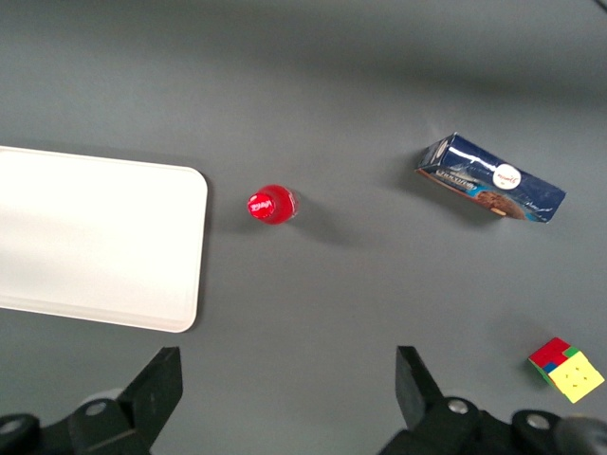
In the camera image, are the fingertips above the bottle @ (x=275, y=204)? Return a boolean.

False

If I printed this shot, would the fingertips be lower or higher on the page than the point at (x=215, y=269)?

Lower

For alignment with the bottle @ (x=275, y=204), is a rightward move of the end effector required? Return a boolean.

False

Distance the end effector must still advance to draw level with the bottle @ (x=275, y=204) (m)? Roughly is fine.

About 0.26 metres

